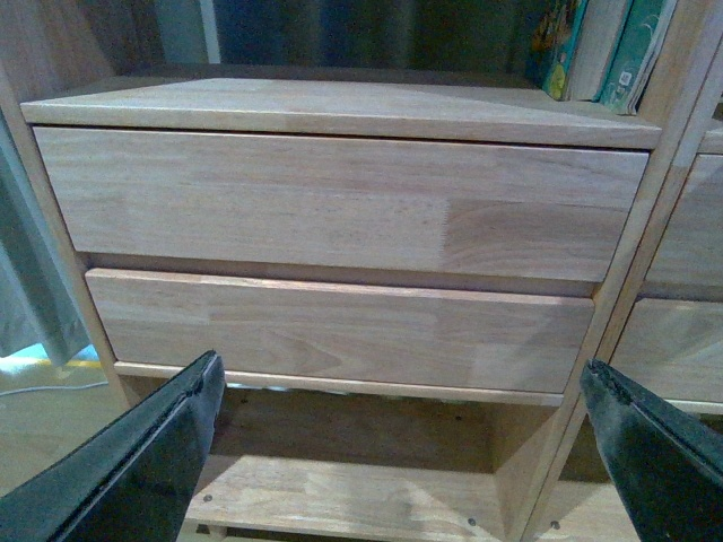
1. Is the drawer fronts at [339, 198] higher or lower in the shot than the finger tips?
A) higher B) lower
A)
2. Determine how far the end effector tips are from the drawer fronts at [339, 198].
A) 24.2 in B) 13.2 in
B)
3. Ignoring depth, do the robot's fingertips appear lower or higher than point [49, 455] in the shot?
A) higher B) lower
A)
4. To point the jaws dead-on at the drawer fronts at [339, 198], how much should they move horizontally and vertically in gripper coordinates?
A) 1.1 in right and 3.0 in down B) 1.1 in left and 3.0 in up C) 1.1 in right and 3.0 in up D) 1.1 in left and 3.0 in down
D)
